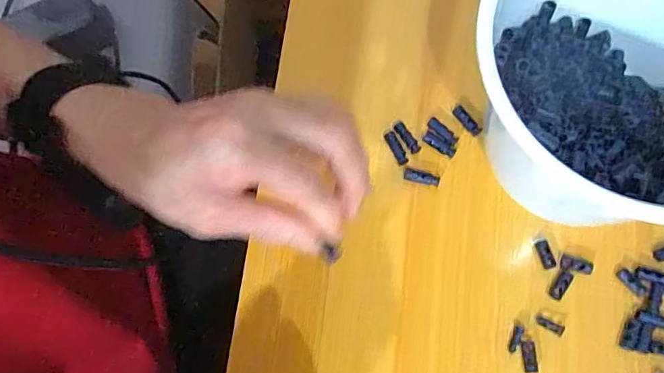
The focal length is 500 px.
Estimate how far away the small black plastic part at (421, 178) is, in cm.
32.4
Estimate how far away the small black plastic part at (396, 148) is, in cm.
33.1
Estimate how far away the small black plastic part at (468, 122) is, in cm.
33.4
